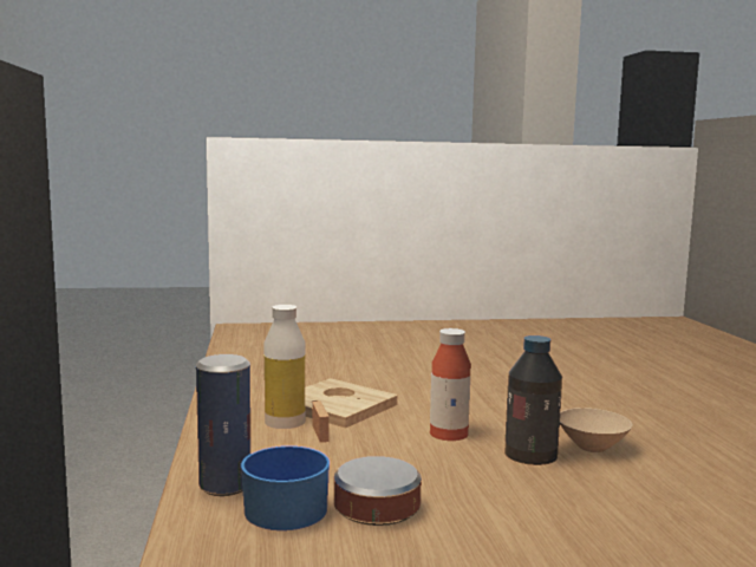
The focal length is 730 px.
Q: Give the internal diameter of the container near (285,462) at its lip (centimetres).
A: 7.8
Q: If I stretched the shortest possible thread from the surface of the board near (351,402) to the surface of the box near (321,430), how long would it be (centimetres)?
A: 1.2
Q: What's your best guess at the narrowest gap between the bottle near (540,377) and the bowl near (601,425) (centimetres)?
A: 0.8
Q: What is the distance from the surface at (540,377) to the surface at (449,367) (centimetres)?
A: 11.4
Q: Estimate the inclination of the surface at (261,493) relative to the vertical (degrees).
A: 2
